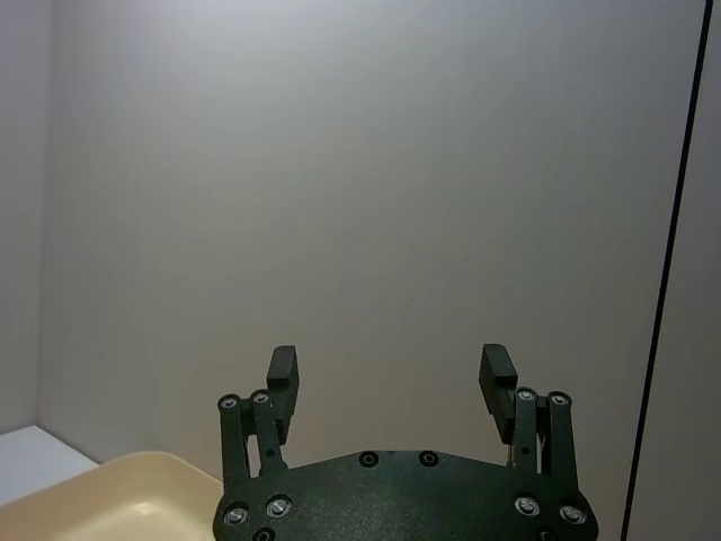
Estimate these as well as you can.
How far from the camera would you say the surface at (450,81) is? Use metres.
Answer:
0.43
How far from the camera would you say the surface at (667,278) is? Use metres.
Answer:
0.35
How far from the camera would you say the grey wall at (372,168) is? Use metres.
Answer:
0.47
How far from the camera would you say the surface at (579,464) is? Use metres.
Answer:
0.38
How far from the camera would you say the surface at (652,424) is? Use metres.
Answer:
0.35
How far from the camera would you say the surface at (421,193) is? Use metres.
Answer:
0.45
